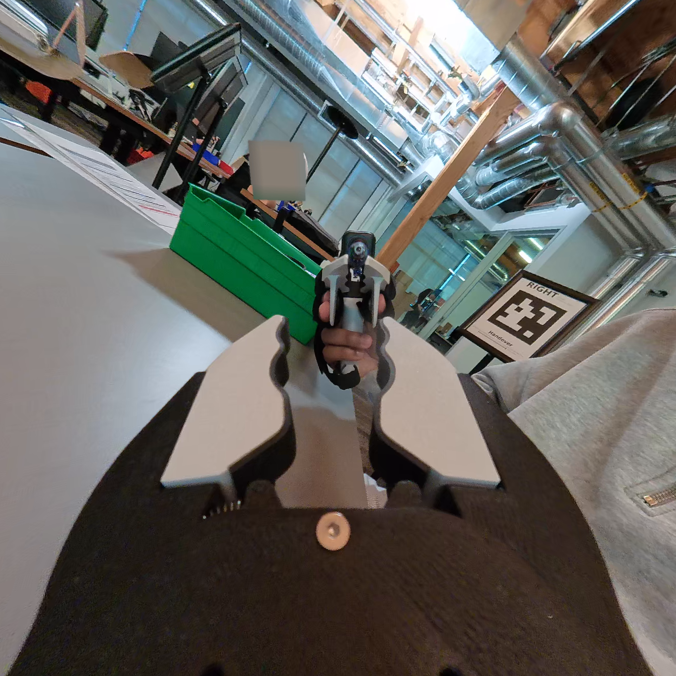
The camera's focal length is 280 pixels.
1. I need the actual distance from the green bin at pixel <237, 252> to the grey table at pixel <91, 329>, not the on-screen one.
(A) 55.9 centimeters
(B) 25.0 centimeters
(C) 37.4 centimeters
B
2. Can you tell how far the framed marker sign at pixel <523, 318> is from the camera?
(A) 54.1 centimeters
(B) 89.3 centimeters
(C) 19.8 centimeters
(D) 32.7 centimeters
B
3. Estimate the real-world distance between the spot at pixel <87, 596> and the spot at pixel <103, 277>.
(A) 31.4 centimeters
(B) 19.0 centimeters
A
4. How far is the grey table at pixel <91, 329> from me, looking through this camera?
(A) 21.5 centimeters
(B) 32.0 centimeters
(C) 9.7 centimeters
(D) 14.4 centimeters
A
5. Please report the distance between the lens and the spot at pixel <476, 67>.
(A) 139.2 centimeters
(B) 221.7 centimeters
B
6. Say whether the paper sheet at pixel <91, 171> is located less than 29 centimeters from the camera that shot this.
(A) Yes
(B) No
B
